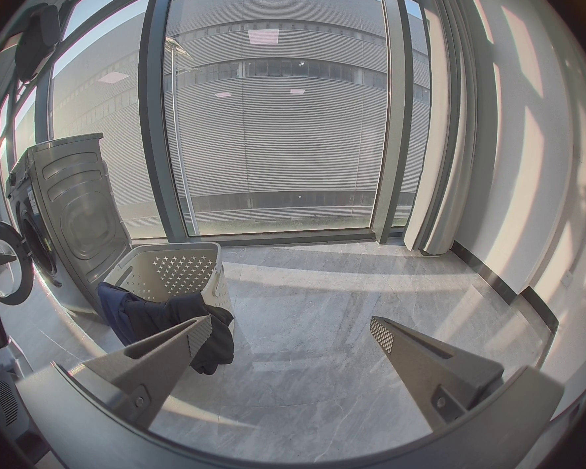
- the clothes @ (167, 318) to the basket @ (173, 268) dist: 29.6 centimeters.
- distance point (385, 192) to point (313, 104): 73.5 centimeters.
- farther one between the basket @ (173, 268) and the clothes @ (167, 318): The basket.
- point (234, 89) distance from viewpoint: 76.3 centimeters.
- point (385, 192) z-depth: 108.6 centimeters.
- distance point (208, 114) to point (234, 89): 21.1 centimeters.
- camera range to point (313, 104): 86.3 centimeters.
